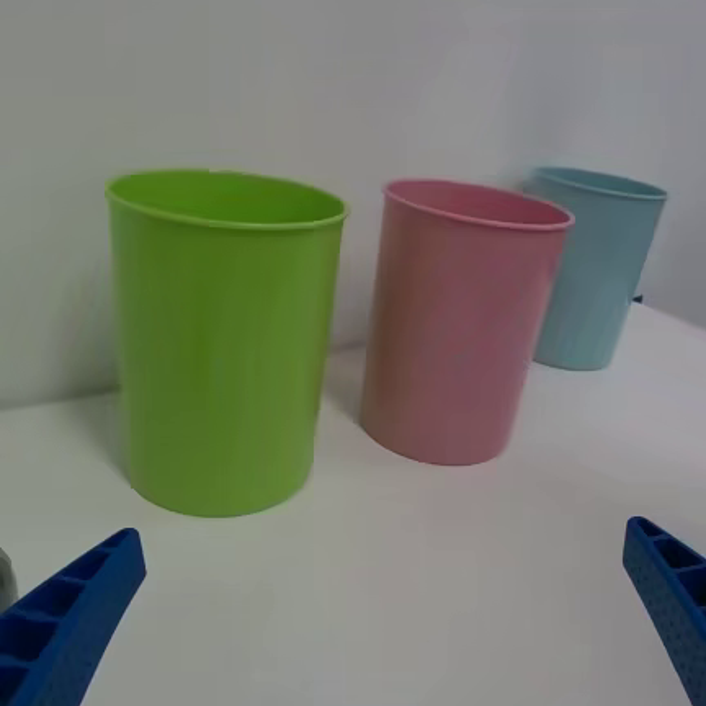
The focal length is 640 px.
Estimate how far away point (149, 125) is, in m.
0.530
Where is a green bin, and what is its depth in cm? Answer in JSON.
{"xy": [221, 342], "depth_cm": 40.5}
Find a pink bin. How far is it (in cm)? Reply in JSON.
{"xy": [458, 317], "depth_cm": 51.0}
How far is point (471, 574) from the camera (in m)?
0.445
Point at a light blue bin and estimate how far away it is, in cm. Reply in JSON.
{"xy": [590, 270], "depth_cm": 74.6}
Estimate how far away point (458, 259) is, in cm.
48.7
